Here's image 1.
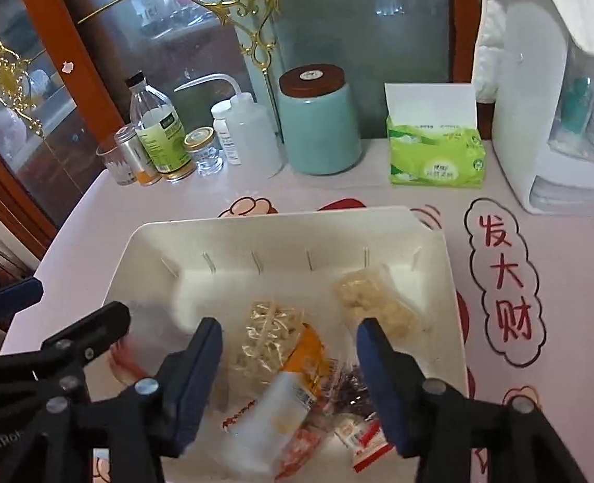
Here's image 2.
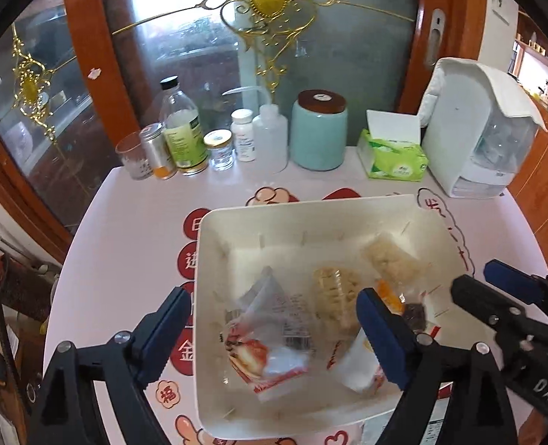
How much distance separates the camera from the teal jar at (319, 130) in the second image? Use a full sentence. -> The teal jar at (319, 130) in the second image sits 0.366 m from the camera.
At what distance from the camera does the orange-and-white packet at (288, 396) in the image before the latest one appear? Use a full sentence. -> The depth at the orange-and-white packet at (288, 396) in the image before the latest one is 0.221 m.
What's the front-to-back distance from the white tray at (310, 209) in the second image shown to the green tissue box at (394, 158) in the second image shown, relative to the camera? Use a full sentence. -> Relative to the camera, the green tissue box at (394, 158) in the second image shown is deeper than the white tray at (310, 209) in the second image shown by 0.103 m.
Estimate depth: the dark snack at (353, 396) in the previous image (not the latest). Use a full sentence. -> The dark snack at (353, 396) in the previous image (not the latest) appears at a camera distance of 0.234 m.
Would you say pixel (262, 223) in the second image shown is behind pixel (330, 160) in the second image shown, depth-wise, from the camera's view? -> no
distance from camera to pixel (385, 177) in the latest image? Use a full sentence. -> From where the picture was taken, pixel (385, 177) in the latest image is about 0.417 m away.
